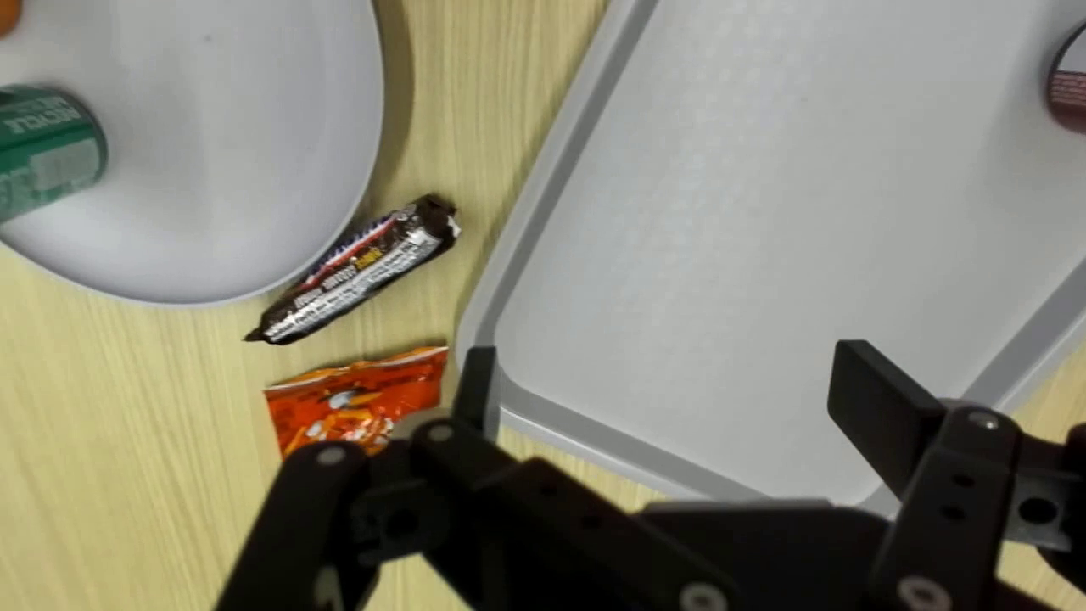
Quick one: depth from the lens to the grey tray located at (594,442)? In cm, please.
About 38.1 cm.

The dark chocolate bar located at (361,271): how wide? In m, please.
About 0.035 m across.

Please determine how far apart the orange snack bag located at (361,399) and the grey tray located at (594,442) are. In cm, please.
Best guess: 14.1 cm.

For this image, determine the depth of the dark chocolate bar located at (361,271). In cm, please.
Roughly 33.3 cm from the viewpoint.

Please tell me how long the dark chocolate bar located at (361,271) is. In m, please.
close to 0.139 m

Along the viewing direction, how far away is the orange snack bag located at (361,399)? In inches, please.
It's about 13.9 in away.

